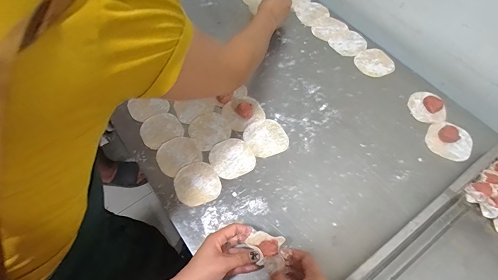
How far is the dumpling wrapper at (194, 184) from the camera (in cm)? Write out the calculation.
Opposite edges: (175, 192), (218, 176)
Actual span ≈ 8.6 cm
Span in the image = √((218 - 175)² + (192 - 176)²) = 46 px
Focal length ≈ 310 px
Distance from the camera = focal length · actual span / span in the image = 310 · 8.6 / 46 = 58.0 cm
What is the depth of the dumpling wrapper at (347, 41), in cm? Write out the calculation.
Opposite edges: (328, 43), (367, 43)
Actual span ≈ 9.5 cm
Span in the image = 367 - 328 = 39 px
Distance from the camera = focal length · actual span / span in the image = 310 · 9.5 / 39 = 75.5 cm
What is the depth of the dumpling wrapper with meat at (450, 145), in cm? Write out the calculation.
Opposite edges: (426, 133), (472, 151)
Actual span ≈ 9.6 cm
Span in the image = √((472 - 426)² + (151 - 133)²) = 49 px
Distance from the camera = focal length · actual span / span in the image = 310 · 9.6 / 49 = 60.7 cm
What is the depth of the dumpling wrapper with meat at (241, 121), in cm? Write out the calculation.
Opposite edges: (227, 122), (259, 103)
Actual span ≈ 7.7 cm
Span in the image = √((259 - 227)² + (122 - 103)²) = 37 px
Distance from the camera = focal length · actual span / span in the image = 310 · 7.7 / 37 = 64.5 cm
